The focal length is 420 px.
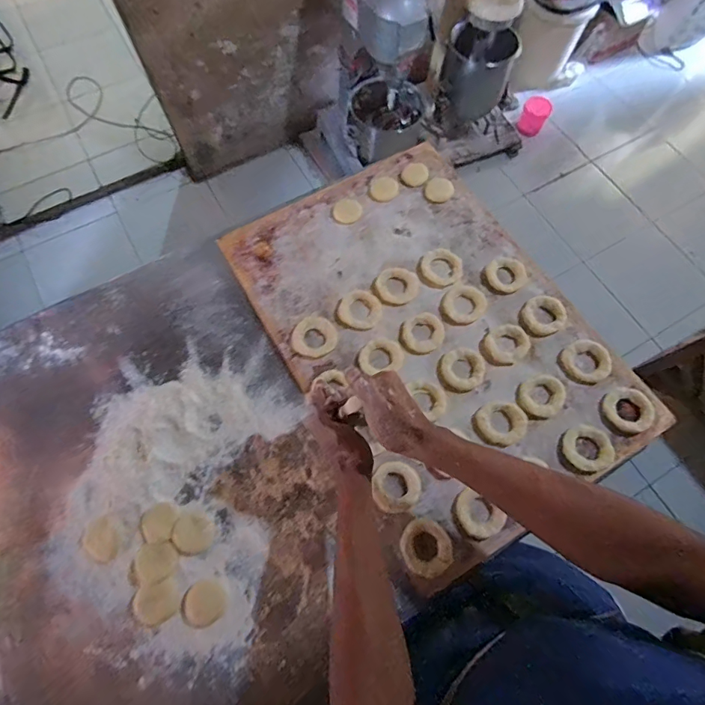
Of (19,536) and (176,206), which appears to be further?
(176,206)

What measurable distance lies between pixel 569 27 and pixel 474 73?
0.698m

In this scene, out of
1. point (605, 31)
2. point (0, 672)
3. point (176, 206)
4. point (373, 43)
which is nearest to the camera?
point (0, 672)

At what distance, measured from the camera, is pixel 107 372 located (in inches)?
23.98

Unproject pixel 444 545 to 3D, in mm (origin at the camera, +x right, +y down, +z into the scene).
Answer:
(115, 240, 522)

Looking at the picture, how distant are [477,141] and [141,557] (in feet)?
6.406

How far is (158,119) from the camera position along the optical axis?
6.154 ft

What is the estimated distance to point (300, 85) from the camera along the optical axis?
5.543 feet

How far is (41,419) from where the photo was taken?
58.2cm

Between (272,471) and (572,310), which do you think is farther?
(572,310)

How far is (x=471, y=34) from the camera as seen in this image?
1505 mm

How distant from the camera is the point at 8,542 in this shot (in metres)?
0.523

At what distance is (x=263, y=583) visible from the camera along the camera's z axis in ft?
1.709

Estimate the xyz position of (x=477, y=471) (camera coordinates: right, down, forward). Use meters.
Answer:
(0.128, 0.122, 0.428)

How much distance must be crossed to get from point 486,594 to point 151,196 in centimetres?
189.8

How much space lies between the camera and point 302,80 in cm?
168.0

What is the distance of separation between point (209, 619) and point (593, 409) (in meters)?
0.575

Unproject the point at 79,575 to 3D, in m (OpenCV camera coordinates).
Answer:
(-0.339, 0.276, 0.519)

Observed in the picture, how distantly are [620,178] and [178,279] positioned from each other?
233.9 centimetres

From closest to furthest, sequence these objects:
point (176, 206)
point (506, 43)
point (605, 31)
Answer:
point (506, 43) < point (176, 206) < point (605, 31)

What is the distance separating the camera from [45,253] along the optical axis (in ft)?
5.573

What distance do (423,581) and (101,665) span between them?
0.392 metres

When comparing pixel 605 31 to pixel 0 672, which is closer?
pixel 0 672
